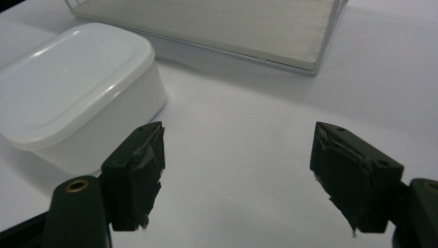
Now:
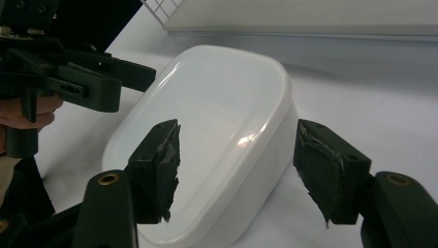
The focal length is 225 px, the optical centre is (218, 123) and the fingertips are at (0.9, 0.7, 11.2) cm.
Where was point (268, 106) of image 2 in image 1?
[131, 65]
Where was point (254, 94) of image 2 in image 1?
[125, 58]
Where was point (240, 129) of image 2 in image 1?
[107, 77]
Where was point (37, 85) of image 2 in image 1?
out of view
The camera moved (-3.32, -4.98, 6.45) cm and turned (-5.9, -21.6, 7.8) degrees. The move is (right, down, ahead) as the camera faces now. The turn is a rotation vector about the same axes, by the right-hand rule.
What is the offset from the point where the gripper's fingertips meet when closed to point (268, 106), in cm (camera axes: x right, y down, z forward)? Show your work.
In image 1: (131, 65)
Lens distortion: small
Without the rotation = (131, 65) rotated by (5.9, 21.6, -7.8) degrees = (210, 51)
Parallax in x = 210 - 268 = -58 px
Pixels from centre = 210 - 218 = -8 px
Depth = (focal length * move right - pixels from centre * move ahead) / parallax = (225 * (-3.32) - (-8) * 6.45) / (-58) = (-747 - (-51.6)) / (-58) = -695.4 / (-58) = 12.0 cm
Right of the camera = (x - centre x) * depth / focal length = (268 - 218) * 12.0 / 225 = 2.7 cm
Down from the camera = (y - centre y) * depth / focal length = (106 - 123) * 12.0 / 225 = -0.9 cm
Offset = (right, down, depth) - fingertips = (2.7, -0.9, 12.0) - (0.9, 0.7, 11.2) = (1.8, -1.6, 0.8) cm
Is that point where the fingertips would close? maybe
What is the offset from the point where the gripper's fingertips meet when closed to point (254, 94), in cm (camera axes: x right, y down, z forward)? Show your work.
In image 1: (125, 58)
Lens distortion: small
Without the rotation = (125, 58) rotated by (5.9, 21.6, -7.8) degrees = (204, 46)
Parallax in x = 204 - 254 = -50 px
Pixels from centre = 204 - 218 = -14 px
Depth = (focal length * move right - pixels from centre * move ahead) / parallax = (225 * (-3.32) - (-14) * 6.45) / (-50) = (-747 - (-90.3)) / (-50) = -656.7 / (-50) = 13.1 cm
Right of the camera = (x - centre x) * depth / focal length = (254 - 218) * 13.1 / 225 = 2.1 cm
Down from the camera = (y - centre y) * depth / focal length = (94 - 123) * 13.1 / 225 = -1.7 cm
Offset = (right, down, depth) - fingertips = (2.1, -1.7, 13.1) - (0.9, 0.7, 11.2) = (1.2, -2.4, 1.9) cm
Is that point where the fingertips would close? no
